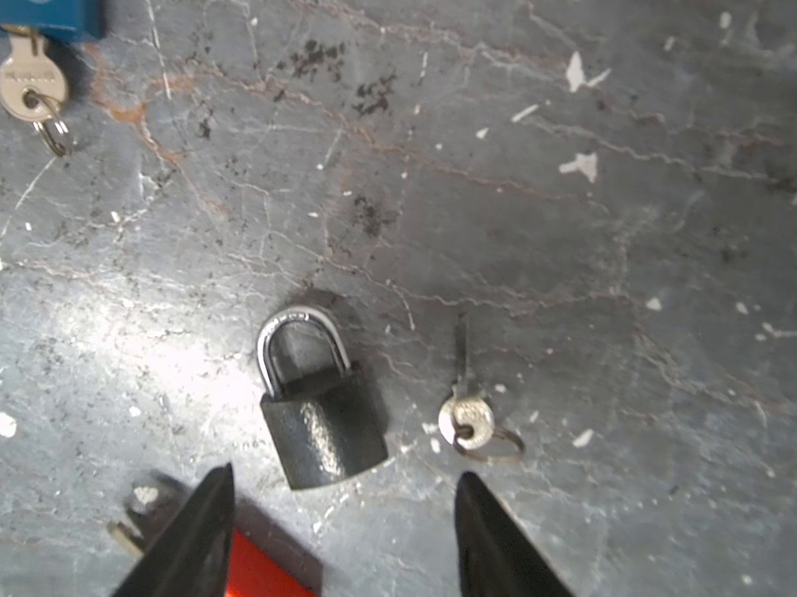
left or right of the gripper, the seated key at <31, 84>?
left
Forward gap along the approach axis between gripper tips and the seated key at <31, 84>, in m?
0.061 m
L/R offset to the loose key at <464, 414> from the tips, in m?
0.040 m right
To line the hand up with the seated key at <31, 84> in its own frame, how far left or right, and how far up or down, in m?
0.083 m left, then 0.074 m up
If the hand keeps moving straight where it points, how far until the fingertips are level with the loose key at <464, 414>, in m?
0.035 m
